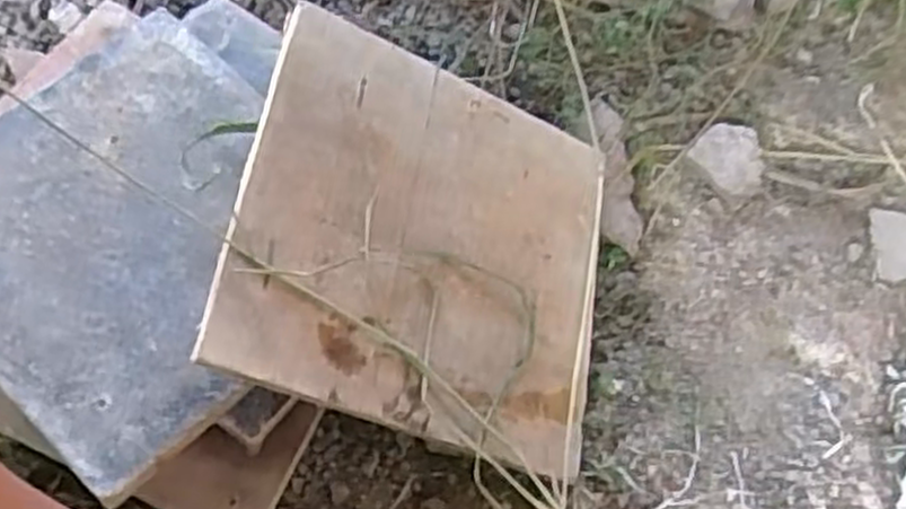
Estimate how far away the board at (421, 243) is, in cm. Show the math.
Endpoints: (231, 213), (593, 325)
Physical span ≈ 23.5 cm
Span in the image = √((593 − 231)² + (325 − 213)²) = 379 px
Focal length ≈ 890 px
Depth = focal length × physical span / span in the image = 890 × 23.5 / 379 = 55.2 cm
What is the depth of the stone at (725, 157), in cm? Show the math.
Endpoints: (685, 158), (763, 158)
Physical span ≈ 5.7 cm
Span in the image = 763 − 685 = 78 px
Depth = focal length × physical span / span in the image = 890 × 5.7 / 78 = 65.0 cm
